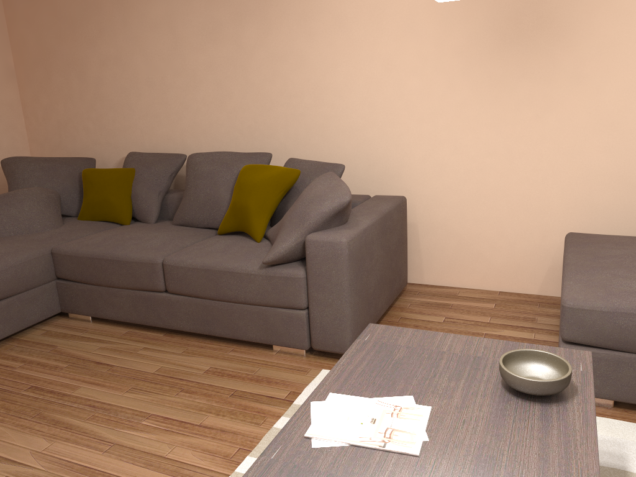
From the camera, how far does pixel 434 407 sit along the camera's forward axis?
5.63ft

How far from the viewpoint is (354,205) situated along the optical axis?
3.97 m

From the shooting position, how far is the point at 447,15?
3822mm

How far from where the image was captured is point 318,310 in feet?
10.4

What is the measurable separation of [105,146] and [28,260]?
1.91 meters

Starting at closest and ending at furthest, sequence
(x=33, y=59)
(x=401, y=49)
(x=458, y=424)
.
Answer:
(x=458, y=424), (x=401, y=49), (x=33, y=59)

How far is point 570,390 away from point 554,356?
12 cm

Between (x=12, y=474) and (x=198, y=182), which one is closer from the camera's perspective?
(x=12, y=474)

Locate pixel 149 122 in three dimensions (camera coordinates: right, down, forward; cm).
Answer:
(-155, -108, 509)

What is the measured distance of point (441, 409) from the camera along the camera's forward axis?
1.70 meters

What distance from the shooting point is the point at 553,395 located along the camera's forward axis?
1749 mm

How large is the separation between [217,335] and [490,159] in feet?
7.41

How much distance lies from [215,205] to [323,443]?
280 cm

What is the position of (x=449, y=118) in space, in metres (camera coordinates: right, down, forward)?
(0.96, -0.87, 3.99)

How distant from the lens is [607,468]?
7.26 feet

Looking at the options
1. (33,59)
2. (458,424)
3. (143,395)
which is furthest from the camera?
(33,59)

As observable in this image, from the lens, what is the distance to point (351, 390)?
1.84 meters

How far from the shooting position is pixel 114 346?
3573 millimetres

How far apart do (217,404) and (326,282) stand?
865mm

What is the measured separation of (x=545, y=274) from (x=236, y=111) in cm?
279

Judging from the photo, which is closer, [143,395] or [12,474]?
[12,474]

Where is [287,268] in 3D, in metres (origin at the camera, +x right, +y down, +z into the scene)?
(-0.18, 0.17, 3.21)

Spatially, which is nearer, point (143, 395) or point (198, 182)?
point (143, 395)
